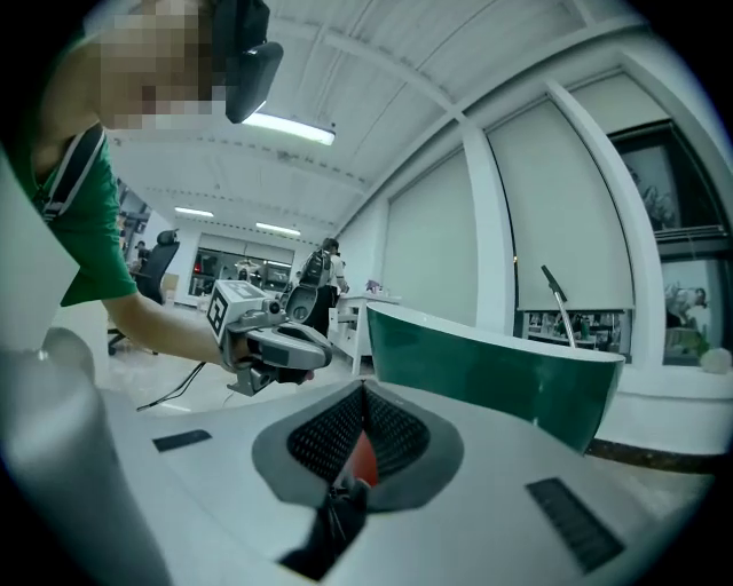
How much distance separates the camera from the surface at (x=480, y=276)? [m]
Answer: 1.079 metres.
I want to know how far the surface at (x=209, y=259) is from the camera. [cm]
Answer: 425.9 centimetres.
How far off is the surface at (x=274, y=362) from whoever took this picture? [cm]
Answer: 18.0 centimetres.
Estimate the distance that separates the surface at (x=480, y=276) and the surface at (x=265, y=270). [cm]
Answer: 526.6 centimetres.
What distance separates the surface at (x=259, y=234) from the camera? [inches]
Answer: 183.9 inches.
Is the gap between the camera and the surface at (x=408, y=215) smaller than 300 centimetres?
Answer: Yep.
